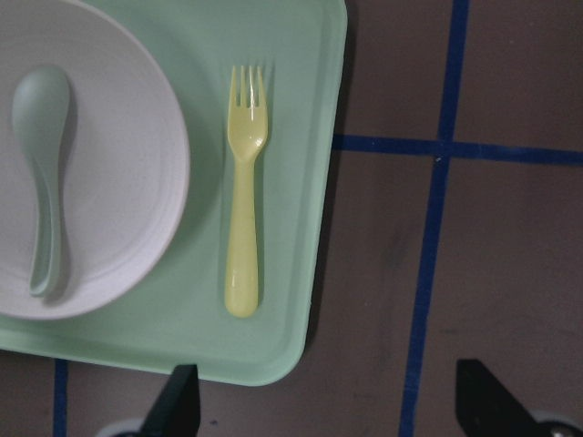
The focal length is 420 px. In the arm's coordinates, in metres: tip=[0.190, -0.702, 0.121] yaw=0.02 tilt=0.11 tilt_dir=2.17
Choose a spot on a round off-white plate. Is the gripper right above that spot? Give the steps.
Round off-white plate: pixel (124, 152)
Spot straight below the gripper: (324, 304)
Offset right in the image ≈ -0.126 m
Offset up in the image ≈ 0.104 m
Image right, in the arm's axes = (cos(yaw), sin(yaw)) = (cos(0.02), sin(0.02)) = (1.000, 0.020)
Image up, in the arm's axes = (-sin(yaw), cos(yaw)) = (-0.020, 1.000)
Move = offset right × image right + offset up × image up = -0.126 × (1.000, 0.020) + 0.104 × (-0.020, 1.000) = (-0.128, 0.101) m
Goal = tip + move = (0.190, -0.702) + (-0.128, 0.101) = (0.062, -0.601) m
Length of the move = √((-0.128)² + 0.101²) = 0.163 m
Lined up (within 0.02 m)? 0.163 ≥ 0.02, so no
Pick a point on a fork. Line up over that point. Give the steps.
Fork: pixel (248, 106)
Spot straight below the gripper: (324, 304)
Offset right in the image ≈ -0.044 m
Offset up in the image ≈ 0.129 m
Image right, in the arm's axes = (cos(yaw), sin(yaw)) = (cos(0.02), sin(0.02)) = (1.000, 0.020)
Image up, in the arm's axes = (-sin(yaw), cos(yaw)) = (-0.020, 1.000)
Move = offset right × image right + offset up × image up = -0.044 × (1.000, 0.020) + 0.129 × (-0.020, 1.000) = (-0.047, 0.128) m
Goal = tip + move = (0.190, -0.702) + (-0.047, 0.128) = (0.143, -0.574) m
Length of the move = √((-0.047)² + 0.128²) = 0.136 m
Lined up to begin with (within 0.02 m)? 0.136 ≥ 0.02, so no
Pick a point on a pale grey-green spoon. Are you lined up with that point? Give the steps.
Pale grey-green spoon: pixel (43, 93)
Spot straight below the gripper: (324, 304)
Offset right in the image ≈ -0.169 m
Offset up in the image ≈ 0.139 m
Image right, in the arm's axes = (cos(yaw), sin(yaw)) = (cos(0.02), sin(0.02)) = (1.000, 0.020)
Image up, in the arm's axes = (-sin(yaw), cos(yaw)) = (-0.020, 1.000)
Move = offset right × image right + offset up × image up = -0.169 × (1.000, 0.020) + 0.139 × (-0.020, 1.000) = (-0.172, 0.136) m
Goal = tip + move = (0.190, -0.702) + (-0.172, 0.136) = (0.018, -0.566) m
Length of the move = √((-0.172)² + 0.136²) = 0.219 m
Lined up (within 0.02 m)? 0.219 ≥ 0.02, so no
